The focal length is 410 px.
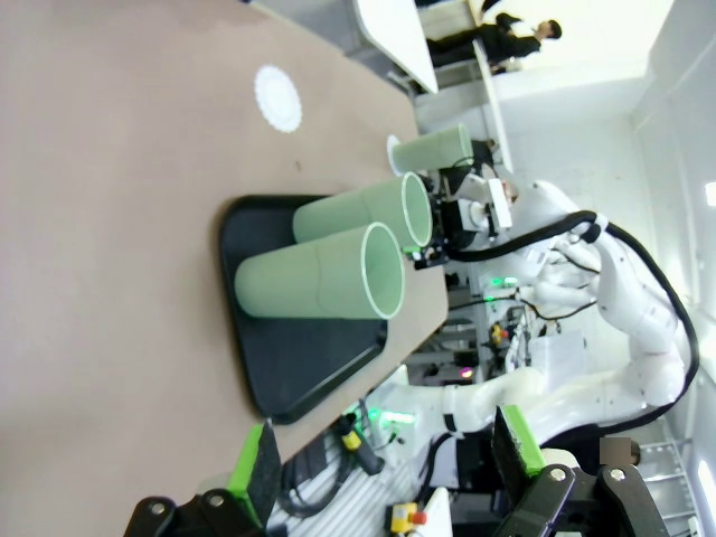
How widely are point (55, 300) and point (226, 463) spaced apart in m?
0.23

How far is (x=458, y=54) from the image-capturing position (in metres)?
3.13

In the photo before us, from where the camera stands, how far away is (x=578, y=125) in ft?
12.85

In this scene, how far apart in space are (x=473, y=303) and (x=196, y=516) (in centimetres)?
203.2

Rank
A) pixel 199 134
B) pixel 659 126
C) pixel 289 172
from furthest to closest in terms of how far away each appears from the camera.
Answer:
1. pixel 659 126
2. pixel 289 172
3. pixel 199 134

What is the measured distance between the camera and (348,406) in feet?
1.89

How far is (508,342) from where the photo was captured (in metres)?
2.28

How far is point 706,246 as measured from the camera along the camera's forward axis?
9.617 ft

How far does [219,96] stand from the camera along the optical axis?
0.41 metres

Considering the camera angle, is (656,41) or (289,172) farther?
(656,41)

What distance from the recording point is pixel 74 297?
257 mm

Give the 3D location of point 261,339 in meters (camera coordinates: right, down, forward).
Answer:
(-0.106, 0.071, 0.437)

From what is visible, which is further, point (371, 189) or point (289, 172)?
point (289, 172)

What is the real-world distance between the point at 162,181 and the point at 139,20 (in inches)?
7.00

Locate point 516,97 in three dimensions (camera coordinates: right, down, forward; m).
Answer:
(1.494, -1.665, 3.383)

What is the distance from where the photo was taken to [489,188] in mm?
583

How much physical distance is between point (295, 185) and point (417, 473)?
0.98 metres

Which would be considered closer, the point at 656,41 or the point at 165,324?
the point at 165,324

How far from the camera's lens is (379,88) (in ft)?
2.73

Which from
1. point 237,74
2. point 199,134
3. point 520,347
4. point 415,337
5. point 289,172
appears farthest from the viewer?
point 520,347

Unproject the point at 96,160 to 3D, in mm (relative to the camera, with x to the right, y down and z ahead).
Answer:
(-217, -95, 281)

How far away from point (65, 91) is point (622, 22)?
456.5cm

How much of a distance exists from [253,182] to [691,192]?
4.37 metres
